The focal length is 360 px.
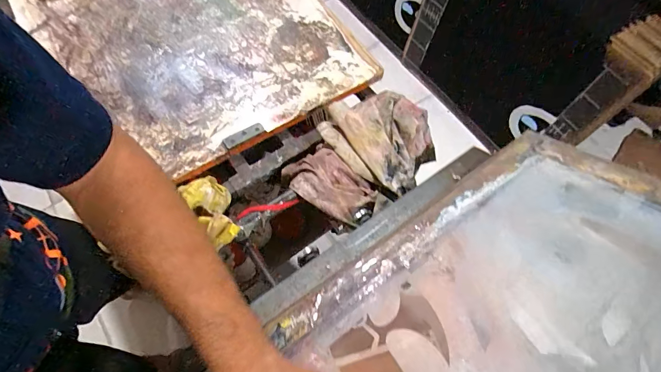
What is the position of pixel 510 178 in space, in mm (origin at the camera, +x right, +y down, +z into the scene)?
(245, -10, 493)

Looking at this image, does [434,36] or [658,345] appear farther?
[434,36]

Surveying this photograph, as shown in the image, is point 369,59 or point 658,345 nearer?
point 658,345

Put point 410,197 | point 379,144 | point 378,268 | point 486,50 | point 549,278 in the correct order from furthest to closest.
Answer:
point 486,50 > point 379,144 > point 410,197 > point 378,268 > point 549,278

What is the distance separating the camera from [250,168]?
0.644 metres

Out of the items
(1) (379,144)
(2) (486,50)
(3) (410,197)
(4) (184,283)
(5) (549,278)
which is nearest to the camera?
(4) (184,283)

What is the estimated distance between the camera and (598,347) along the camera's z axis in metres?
0.325

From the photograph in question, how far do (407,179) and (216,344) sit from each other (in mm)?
367

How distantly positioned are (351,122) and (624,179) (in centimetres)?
37.4

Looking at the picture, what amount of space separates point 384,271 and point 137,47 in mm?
660

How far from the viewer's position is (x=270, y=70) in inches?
28.01

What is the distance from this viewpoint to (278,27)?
2.470 ft

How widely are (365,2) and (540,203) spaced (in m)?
1.619

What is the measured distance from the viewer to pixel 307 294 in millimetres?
445

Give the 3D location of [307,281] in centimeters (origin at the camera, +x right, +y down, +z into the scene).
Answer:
(-3.0, 12.2, 46.2)

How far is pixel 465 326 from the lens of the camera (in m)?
0.368

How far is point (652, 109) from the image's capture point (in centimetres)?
140.9

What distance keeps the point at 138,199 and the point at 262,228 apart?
0.284 meters

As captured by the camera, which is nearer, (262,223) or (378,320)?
(378,320)

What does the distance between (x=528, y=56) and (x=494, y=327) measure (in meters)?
1.456

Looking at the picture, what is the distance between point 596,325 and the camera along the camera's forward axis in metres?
0.337

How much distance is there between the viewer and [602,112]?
3.831 feet

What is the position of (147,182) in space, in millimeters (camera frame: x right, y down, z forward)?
(-155, -3, 306)
